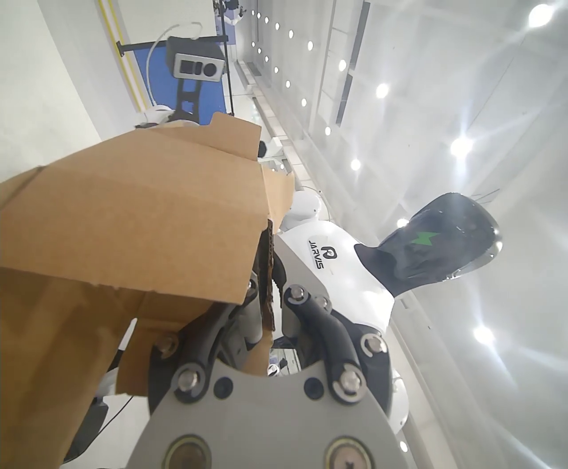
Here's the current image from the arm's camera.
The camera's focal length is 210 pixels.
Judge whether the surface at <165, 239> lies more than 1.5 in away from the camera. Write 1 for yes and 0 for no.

1

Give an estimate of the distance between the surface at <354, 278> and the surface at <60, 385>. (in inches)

17.0 in

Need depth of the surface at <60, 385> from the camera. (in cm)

6.5 cm

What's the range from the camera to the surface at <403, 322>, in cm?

428.9 cm

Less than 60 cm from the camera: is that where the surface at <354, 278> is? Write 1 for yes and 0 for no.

1

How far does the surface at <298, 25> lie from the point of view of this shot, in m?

5.210 m

